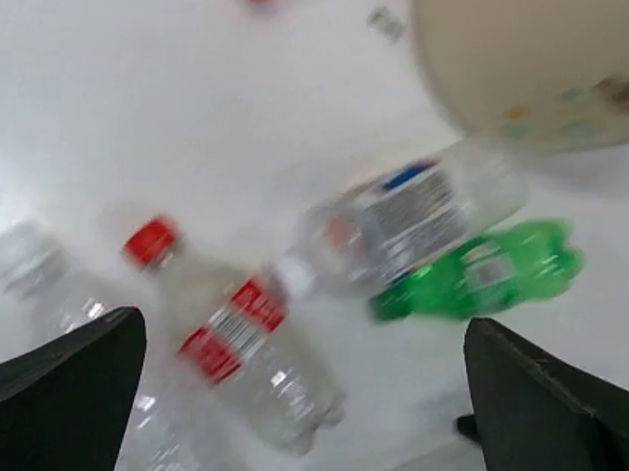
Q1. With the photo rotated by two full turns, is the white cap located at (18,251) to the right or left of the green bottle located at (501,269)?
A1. Left

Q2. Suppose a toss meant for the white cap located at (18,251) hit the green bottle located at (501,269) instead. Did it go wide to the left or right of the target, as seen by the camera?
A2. Right

